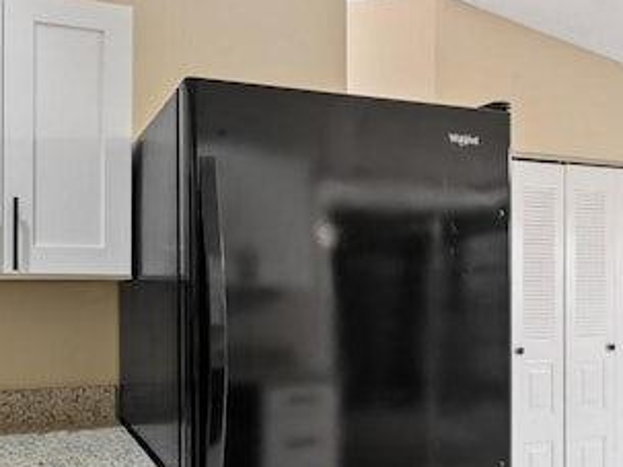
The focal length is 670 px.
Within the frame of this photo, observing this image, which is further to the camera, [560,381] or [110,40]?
[560,381]

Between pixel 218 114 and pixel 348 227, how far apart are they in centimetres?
37

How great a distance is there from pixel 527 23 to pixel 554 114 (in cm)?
51

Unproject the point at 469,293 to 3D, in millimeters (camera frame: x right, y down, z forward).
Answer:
(357, 144, 1677)

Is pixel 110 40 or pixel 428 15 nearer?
pixel 110 40

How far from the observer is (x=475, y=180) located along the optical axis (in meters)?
1.70

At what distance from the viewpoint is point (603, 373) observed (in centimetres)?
425

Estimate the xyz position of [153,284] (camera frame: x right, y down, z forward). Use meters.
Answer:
(-0.40, 0.13, 1.65)

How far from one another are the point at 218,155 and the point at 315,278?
0.33 meters

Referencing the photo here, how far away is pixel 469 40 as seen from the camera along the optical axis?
12.4 feet

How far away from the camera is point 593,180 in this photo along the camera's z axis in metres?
4.26

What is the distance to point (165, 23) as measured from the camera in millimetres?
2178

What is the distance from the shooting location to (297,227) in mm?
1451

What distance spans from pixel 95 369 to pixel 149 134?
31.7 inches

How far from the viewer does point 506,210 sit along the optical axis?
1.75 metres

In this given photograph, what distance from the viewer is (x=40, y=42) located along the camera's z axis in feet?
5.62

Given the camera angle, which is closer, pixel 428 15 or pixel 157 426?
pixel 157 426

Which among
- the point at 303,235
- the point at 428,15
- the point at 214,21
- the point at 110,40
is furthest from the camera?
the point at 428,15

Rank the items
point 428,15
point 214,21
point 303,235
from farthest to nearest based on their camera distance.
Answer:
point 428,15 > point 214,21 > point 303,235

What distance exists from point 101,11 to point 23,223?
2.05ft

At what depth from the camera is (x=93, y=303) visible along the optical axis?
6.72ft

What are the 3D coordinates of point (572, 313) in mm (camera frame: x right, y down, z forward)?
(1431, 465, 4149)

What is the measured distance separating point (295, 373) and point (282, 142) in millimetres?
487
